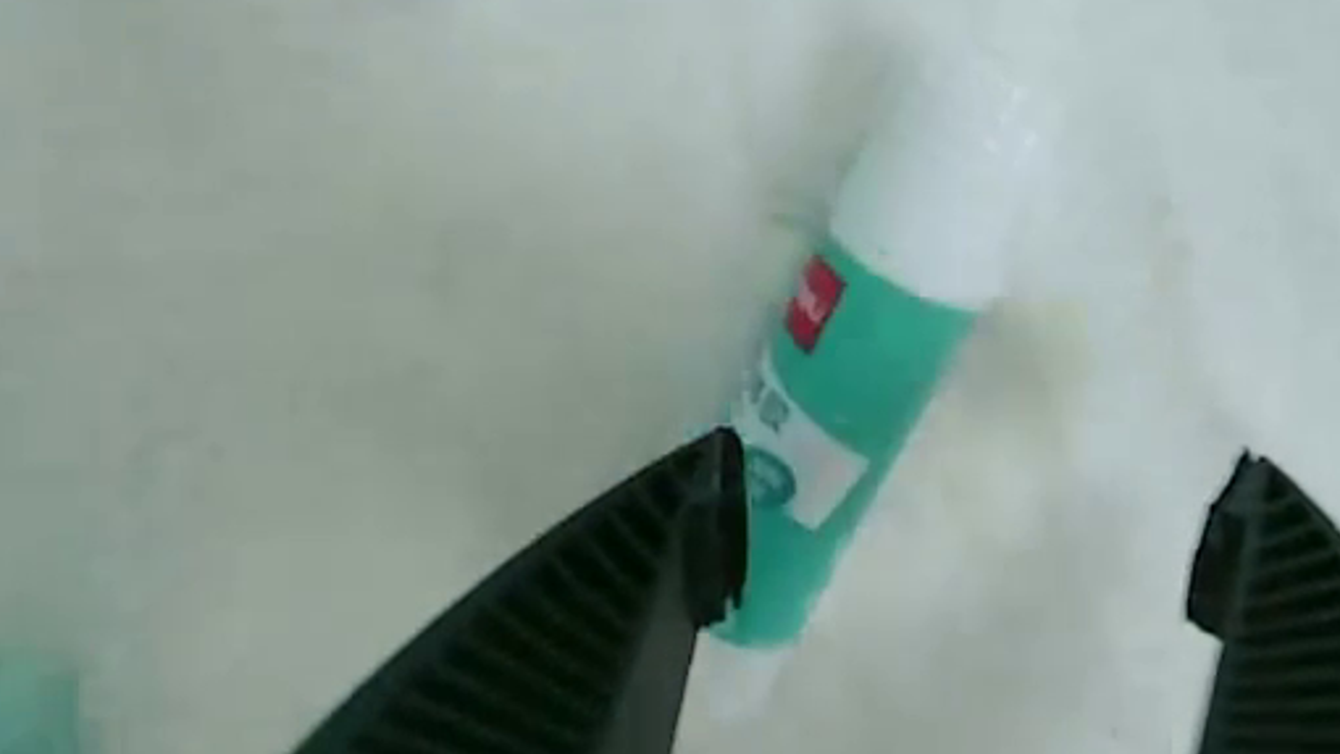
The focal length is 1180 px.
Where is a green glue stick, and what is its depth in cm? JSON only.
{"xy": [902, 274], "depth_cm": 12.9}
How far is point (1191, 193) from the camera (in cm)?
13.7
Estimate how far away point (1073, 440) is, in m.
0.148
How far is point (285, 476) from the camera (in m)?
0.160
